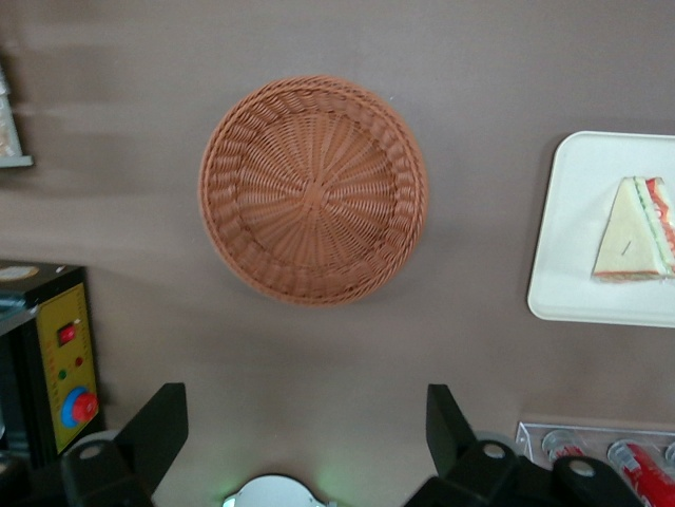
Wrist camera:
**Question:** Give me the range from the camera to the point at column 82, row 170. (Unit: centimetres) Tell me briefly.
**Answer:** That's 58.0 centimeters.

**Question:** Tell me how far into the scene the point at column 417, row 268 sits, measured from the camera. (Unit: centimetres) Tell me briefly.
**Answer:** Close to 59.6 centimeters.

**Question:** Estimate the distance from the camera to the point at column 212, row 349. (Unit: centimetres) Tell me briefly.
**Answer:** 65.0 centimeters or so.

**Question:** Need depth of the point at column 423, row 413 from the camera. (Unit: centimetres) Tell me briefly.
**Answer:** I'd say 66.5 centimeters.

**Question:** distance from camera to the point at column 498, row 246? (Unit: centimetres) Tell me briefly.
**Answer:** The point at column 498, row 246 sits about 58.2 centimeters away.

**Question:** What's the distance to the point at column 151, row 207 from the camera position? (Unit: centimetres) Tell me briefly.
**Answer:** Roughly 59.0 centimeters.

